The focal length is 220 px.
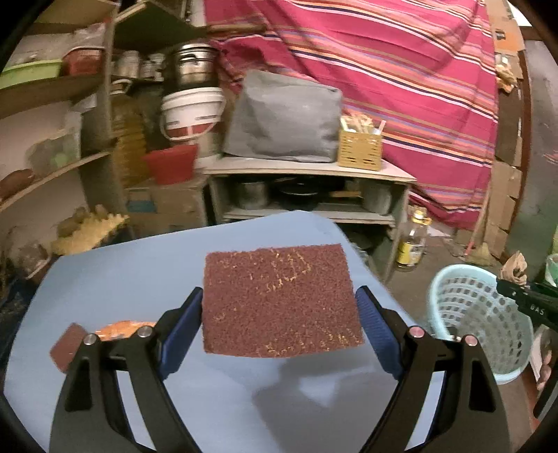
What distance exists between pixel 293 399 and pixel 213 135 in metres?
1.00

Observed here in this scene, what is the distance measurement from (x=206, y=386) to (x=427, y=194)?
1369 mm

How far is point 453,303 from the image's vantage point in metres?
0.32

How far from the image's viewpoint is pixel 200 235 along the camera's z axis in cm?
44.3

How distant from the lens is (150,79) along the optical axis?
759 mm

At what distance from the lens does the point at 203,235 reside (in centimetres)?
44.3

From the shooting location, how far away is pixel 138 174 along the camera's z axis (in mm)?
800

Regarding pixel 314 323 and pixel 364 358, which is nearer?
pixel 314 323

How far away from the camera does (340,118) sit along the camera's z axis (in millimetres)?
710

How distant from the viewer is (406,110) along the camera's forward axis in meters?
0.85

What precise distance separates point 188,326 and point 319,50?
1.15 metres

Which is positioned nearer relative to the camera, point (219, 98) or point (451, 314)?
point (451, 314)

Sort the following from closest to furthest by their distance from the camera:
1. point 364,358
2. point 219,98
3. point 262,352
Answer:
point 262,352 → point 364,358 → point 219,98

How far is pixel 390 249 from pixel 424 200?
555mm

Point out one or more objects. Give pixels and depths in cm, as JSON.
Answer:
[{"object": "worktop", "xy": [121, 268], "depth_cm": 34.0}]

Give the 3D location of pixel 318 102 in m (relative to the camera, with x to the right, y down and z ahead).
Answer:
(0.143, -0.461, 0.677)

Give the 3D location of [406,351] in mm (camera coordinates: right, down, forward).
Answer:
(48, 46, 61)

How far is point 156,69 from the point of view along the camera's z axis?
75.7 centimetres
